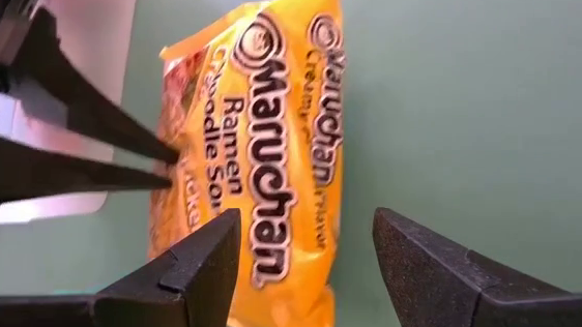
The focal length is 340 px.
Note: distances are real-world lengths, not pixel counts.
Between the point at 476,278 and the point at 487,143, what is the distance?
0.083m

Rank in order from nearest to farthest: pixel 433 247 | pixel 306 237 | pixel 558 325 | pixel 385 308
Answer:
pixel 558 325, pixel 433 247, pixel 306 237, pixel 385 308

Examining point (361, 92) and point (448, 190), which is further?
point (361, 92)

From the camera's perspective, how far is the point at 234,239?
0.091 metres

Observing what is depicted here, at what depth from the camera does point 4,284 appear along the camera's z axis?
0.344m

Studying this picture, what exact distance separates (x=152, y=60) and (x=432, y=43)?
0.653 feet

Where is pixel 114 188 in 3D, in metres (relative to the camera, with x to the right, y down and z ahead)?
(-0.085, 0.012, 0.158)

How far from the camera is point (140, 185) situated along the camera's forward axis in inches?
6.46

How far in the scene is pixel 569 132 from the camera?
0.117 metres

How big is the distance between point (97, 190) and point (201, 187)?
0.180 ft

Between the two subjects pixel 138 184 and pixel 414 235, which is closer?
pixel 414 235

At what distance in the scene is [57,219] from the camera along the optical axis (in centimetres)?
30.2

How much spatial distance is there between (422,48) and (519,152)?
0.191 feet

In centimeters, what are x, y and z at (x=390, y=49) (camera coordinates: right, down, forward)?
(4.5, -5.2, 15.5)

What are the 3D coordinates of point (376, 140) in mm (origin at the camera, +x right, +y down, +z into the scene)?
(38, -10, 152)

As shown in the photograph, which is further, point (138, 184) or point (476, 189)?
point (138, 184)

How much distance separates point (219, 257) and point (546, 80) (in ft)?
0.420

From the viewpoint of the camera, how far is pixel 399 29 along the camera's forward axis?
0.505 feet

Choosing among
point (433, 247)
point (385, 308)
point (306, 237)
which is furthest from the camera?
point (385, 308)

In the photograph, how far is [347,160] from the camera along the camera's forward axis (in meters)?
0.158

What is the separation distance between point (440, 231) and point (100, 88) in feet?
0.897

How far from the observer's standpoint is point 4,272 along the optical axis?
0.347 meters

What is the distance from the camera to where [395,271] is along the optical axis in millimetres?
90
